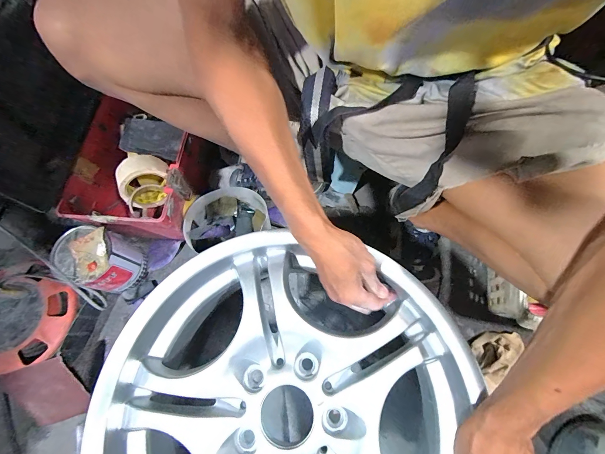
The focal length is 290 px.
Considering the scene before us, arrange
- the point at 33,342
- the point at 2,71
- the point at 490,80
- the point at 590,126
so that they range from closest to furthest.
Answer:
the point at 590,126
the point at 490,80
the point at 2,71
the point at 33,342

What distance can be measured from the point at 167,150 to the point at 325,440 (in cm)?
56.2

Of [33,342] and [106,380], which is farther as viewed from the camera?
[33,342]

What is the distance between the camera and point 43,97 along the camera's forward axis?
0.490m

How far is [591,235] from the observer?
250 millimetres

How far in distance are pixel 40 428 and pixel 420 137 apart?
76.7 centimetres

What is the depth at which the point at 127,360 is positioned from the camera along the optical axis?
373 millimetres

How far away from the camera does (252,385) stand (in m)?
0.388

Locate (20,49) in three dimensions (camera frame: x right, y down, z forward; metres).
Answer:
(-0.433, -0.273, 0.449)

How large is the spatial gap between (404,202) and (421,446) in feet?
1.299

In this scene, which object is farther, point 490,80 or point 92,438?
point 92,438

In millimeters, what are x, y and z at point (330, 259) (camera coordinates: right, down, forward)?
(31, 36, 324)

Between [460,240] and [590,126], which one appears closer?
[590,126]

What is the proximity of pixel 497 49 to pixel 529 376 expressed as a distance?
0.301 meters

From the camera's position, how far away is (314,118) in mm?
368

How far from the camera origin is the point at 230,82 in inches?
11.11

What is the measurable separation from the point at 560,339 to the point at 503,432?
11.4cm

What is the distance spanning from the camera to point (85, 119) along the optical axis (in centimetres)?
56.8

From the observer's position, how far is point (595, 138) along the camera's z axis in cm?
26.3

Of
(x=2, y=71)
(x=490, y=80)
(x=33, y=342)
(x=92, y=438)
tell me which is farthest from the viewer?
(x=33, y=342)

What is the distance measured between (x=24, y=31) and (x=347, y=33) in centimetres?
54.0

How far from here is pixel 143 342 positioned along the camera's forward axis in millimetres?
389

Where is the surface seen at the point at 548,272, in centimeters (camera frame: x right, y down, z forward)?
(24.0, 4.5, 28.5)
